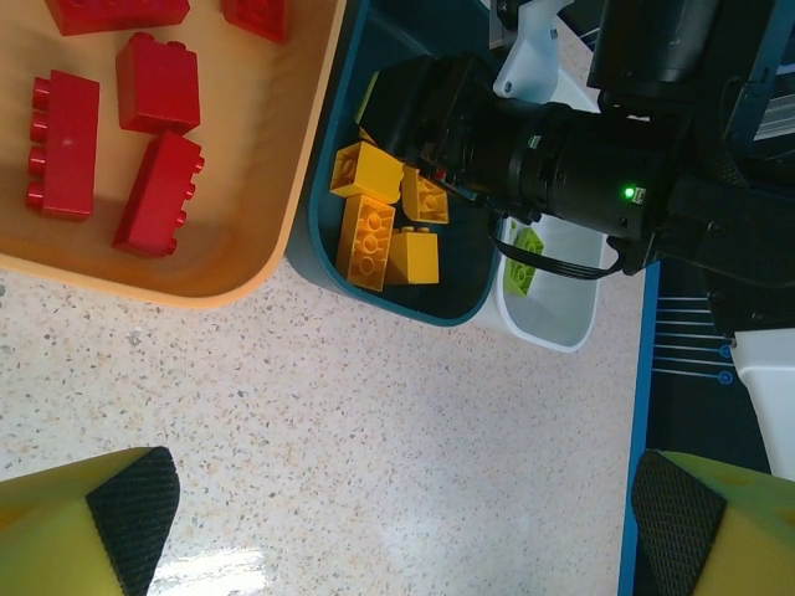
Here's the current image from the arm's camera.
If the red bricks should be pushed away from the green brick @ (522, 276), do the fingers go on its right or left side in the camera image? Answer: right
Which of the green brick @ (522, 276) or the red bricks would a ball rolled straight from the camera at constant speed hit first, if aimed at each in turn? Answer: the red bricks
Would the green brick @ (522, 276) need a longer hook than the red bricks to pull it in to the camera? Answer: yes
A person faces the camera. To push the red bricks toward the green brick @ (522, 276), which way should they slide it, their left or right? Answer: left
